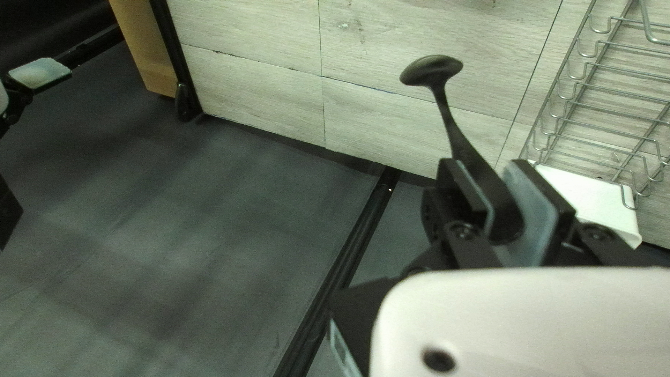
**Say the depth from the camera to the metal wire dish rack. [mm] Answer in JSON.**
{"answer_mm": 483}

